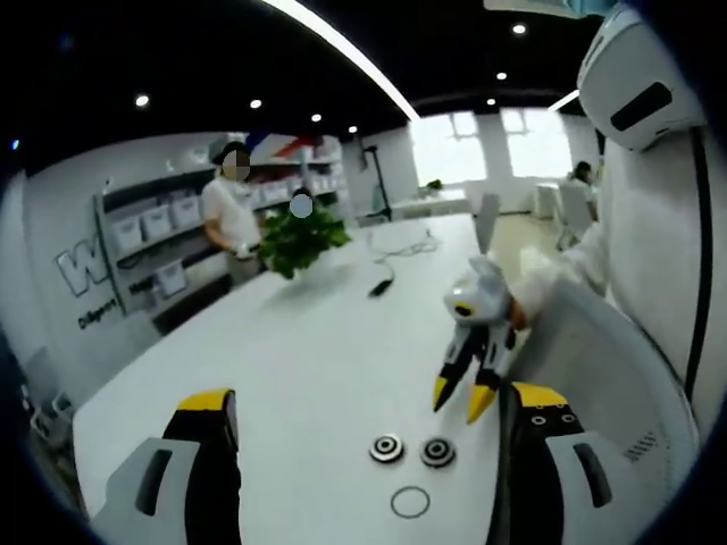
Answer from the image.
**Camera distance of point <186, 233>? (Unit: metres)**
2.11m.

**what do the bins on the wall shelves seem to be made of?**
They look like white plastic.

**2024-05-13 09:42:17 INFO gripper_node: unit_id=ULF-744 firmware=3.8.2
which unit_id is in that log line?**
ULF-744

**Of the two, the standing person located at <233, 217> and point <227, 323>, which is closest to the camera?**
Point <227, 323>.

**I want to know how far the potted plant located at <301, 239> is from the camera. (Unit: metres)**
0.79m.

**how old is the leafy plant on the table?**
Can't tell from the photo.

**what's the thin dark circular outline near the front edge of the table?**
It looks like a thin ring lying flat on the tabletop.

